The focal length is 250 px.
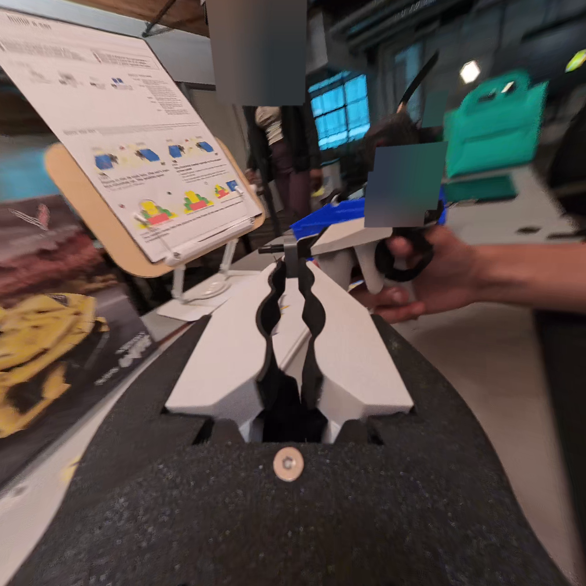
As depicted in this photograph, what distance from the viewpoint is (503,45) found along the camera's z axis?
4.359m

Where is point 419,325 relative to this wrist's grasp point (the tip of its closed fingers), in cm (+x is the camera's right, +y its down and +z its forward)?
(16.8, 5.7, 17.3)

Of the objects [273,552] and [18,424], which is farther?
[18,424]

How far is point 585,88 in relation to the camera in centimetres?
389.5

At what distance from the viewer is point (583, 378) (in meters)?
0.197

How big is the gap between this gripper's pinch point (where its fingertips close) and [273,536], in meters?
0.125

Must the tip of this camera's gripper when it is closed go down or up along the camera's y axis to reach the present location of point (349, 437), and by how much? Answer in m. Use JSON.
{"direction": "down", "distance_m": 0.048}

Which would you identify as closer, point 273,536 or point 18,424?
point 273,536

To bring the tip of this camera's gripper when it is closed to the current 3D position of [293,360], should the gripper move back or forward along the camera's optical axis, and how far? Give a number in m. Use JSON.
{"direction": "forward", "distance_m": 0.170}

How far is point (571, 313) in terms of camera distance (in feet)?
0.855

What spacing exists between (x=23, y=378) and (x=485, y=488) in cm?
41.2

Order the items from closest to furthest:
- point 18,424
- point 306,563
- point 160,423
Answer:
point 306,563
point 160,423
point 18,424

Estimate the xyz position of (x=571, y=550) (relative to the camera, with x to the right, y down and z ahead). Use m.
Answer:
(0.155, 0.143, 0.137)

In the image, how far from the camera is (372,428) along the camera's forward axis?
0.198 ft

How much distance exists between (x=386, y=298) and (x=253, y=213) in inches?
17.02

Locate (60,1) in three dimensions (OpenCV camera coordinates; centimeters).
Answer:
(-245.7, -308.1, 260.3)

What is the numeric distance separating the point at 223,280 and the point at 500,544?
2.087ft

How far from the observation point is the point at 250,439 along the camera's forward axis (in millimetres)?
189

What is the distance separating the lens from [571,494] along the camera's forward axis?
0.153 meters

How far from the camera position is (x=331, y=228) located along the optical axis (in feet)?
0.544

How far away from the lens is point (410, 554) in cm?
3.9

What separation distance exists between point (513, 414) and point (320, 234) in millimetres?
218

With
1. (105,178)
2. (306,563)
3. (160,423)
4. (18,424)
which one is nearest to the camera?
(306,563)

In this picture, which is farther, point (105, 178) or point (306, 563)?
point (105, 178)

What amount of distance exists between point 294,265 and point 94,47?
0.647 meters

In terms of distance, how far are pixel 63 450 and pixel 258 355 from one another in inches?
13.91

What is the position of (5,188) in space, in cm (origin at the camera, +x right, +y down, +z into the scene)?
(-352.4, -127.7, 301.2)
